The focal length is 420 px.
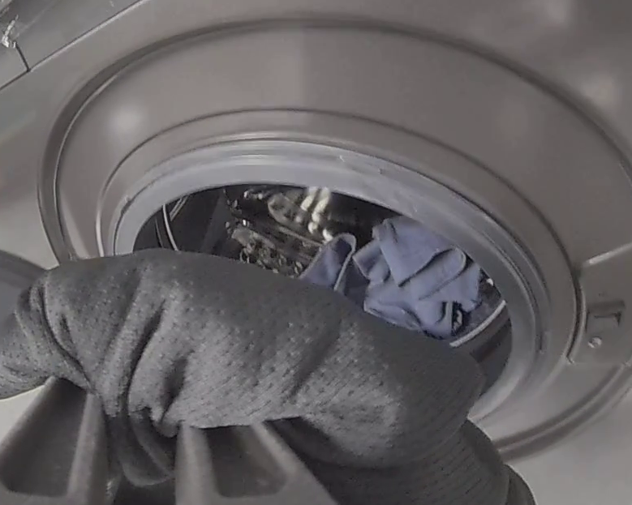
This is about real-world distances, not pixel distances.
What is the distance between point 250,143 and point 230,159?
0.58 inches

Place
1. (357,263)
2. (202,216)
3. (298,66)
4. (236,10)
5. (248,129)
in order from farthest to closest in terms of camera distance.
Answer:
(202,216) → (357,263) → (248,129) → (298,66) → (236,10)

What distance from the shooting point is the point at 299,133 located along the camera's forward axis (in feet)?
0.694

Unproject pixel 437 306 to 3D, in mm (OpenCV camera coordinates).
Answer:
(140, 64, 523)

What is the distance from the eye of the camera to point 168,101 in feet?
0.693

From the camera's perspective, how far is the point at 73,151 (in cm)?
25.7

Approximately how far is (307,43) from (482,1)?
0.239ft

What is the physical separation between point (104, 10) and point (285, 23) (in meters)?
0.091

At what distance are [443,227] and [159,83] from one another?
165mm

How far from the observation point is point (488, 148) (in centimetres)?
19.6

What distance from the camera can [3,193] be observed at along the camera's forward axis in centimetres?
31.2

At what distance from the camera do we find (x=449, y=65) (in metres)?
0.167

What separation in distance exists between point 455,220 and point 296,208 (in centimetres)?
45.5

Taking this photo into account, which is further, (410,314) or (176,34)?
(410,314)

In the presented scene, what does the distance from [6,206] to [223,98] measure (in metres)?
0.274

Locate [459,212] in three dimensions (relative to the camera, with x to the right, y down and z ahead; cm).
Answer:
(7.0, -1.6, 21.8)

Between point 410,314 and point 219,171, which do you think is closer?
point 219,171

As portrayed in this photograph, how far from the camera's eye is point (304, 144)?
0.690 feet

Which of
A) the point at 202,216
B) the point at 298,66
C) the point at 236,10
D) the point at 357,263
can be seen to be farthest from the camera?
the point at 202,216

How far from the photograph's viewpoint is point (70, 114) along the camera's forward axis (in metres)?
0.225

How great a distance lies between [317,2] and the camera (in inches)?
5.92

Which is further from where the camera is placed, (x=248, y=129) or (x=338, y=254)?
(x=338, y=254)

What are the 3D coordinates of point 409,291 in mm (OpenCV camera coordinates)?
(105, 45, 513)
